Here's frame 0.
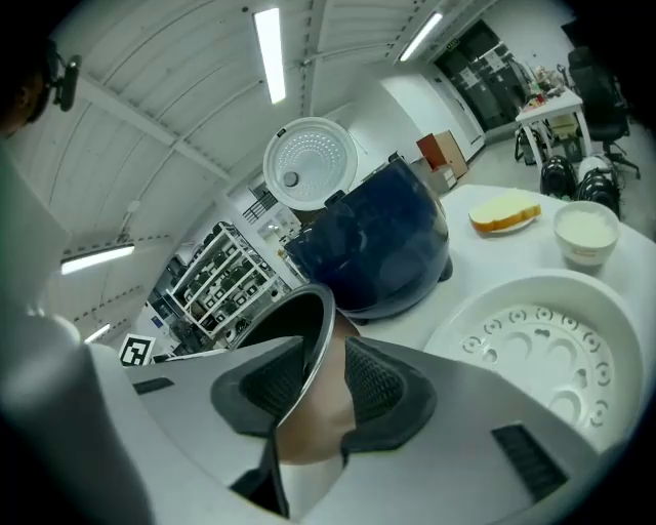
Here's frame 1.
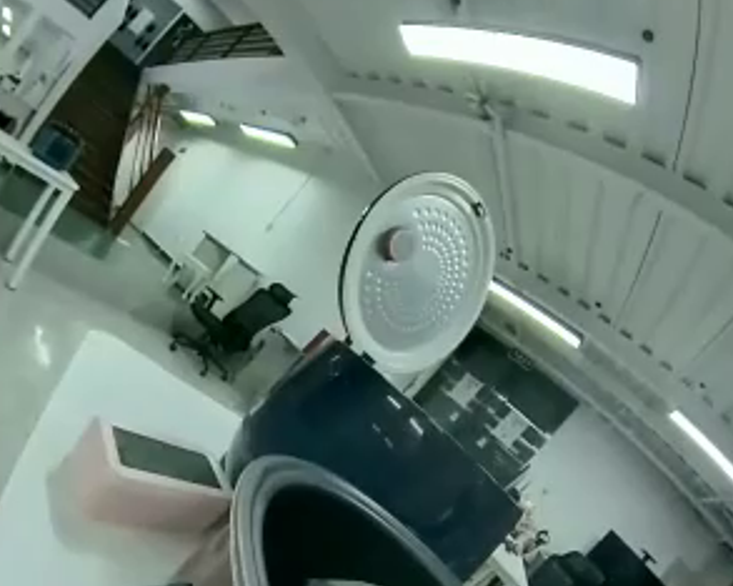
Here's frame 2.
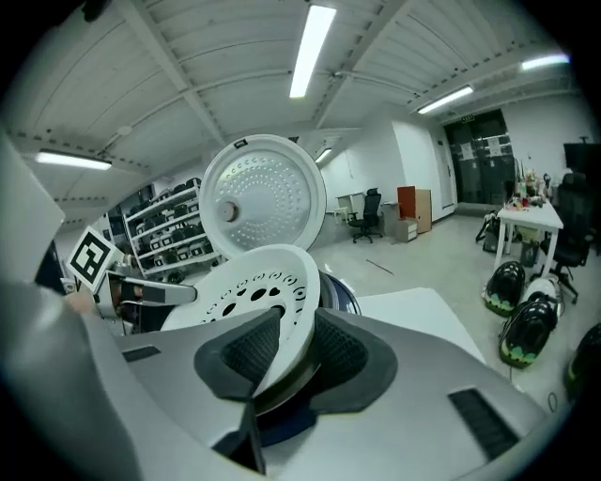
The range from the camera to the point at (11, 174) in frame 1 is 2.71m.
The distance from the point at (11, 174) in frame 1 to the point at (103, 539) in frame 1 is 4.30m.
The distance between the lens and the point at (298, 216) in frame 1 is 4.49m.
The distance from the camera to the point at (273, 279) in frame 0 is 2.62m.
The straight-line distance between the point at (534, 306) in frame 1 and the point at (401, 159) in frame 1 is 1.90m.
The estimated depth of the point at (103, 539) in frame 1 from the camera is 0.17m.
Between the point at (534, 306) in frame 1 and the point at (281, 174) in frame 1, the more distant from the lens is the point at (281, 174) in frame 1.
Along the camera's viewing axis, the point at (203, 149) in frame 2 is 2.32m out.
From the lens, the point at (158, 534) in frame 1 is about 0.22m away.
